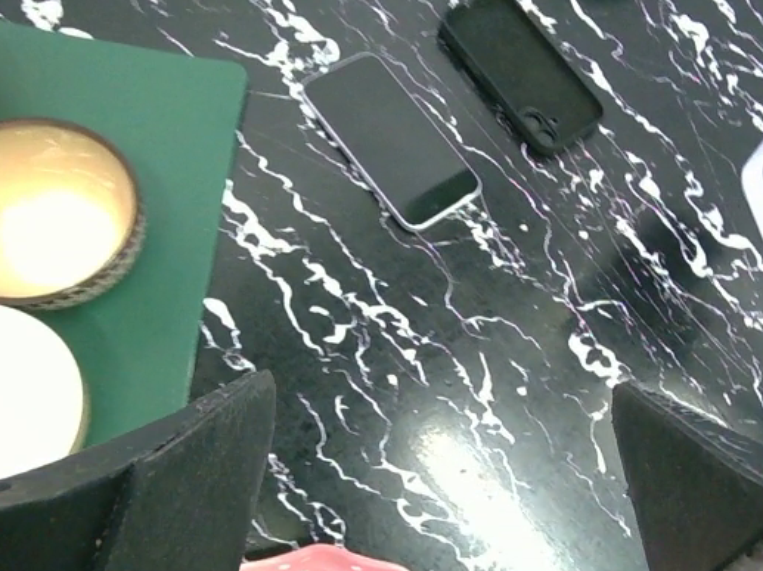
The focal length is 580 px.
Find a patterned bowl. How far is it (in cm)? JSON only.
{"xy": [62, 223], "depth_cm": 34.6}
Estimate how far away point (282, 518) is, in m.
0.348
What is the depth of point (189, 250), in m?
0.380
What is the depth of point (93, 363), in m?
0.348
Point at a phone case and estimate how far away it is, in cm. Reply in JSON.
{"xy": [515, 65], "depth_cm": 48.1}
